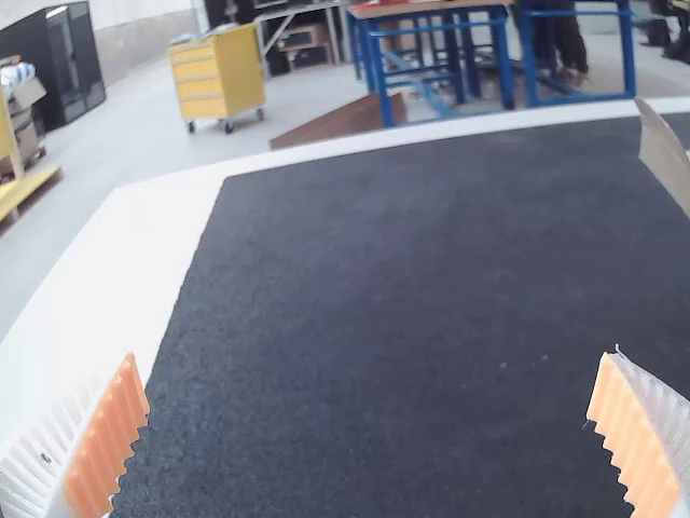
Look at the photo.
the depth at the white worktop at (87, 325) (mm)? around 583 millimeters
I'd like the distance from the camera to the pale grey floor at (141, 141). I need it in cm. around 507.2 centimeters
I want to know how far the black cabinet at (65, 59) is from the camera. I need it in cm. around 623.8 centimeters
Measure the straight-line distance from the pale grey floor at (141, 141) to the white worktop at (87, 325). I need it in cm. around 500.9 centimeters
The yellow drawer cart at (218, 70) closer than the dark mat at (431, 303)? no
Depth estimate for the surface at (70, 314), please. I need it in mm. around 613 millimeters
